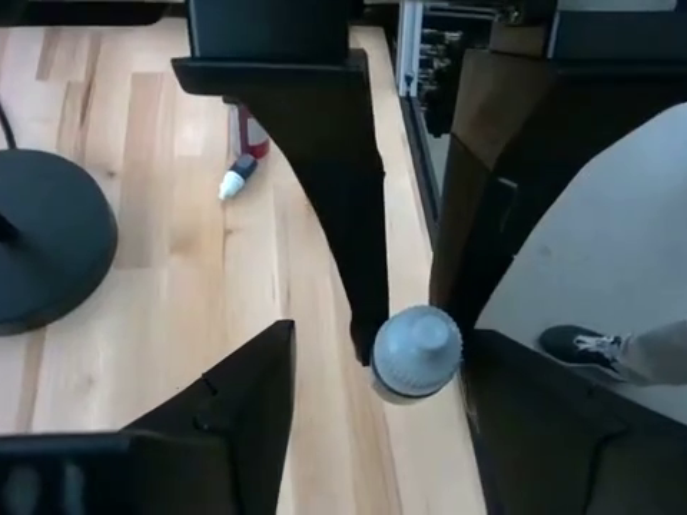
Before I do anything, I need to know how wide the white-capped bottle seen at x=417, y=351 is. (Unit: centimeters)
1.7
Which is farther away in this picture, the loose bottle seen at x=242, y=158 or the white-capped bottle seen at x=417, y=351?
loose bottle
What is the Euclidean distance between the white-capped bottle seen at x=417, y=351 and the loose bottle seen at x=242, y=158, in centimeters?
36.7
